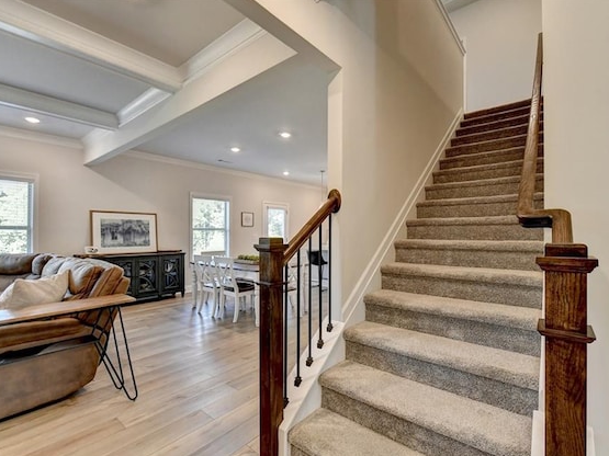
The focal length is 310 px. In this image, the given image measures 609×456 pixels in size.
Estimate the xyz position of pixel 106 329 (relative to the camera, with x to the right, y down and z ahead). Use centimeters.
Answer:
(-157, 81, 257)

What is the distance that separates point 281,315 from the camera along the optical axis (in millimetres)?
1457

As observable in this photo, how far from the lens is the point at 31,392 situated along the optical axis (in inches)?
85.0

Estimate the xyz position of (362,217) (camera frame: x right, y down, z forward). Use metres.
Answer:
(0.40, -0.07, 2.09)

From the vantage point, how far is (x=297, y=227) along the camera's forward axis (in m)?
8.73

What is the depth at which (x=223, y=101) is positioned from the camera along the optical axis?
8.59 feet

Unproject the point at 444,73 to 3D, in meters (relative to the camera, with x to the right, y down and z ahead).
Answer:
(1.65, -1.80, 3.57)

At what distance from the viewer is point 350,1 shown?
2009 mm

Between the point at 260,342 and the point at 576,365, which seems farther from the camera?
the point at 260,342

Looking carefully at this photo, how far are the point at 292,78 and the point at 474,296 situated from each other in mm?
2307

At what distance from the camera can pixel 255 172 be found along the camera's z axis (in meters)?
7.31

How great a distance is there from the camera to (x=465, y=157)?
3134mm

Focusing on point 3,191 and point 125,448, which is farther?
point 3,191

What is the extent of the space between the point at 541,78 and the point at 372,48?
1.15 meters

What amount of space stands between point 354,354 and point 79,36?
292cm

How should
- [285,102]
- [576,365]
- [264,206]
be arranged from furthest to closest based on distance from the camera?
[264,206]
[285,102]
[576,365]

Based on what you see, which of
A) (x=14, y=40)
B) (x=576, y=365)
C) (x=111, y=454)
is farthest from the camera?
(x=14, y=40)

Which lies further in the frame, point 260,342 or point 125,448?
point 125,448

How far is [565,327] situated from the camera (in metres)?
0.69

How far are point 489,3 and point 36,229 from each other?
782cm

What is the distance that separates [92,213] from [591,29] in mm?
6007

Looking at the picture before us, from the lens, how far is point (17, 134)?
447cm

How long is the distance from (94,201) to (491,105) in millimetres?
6710
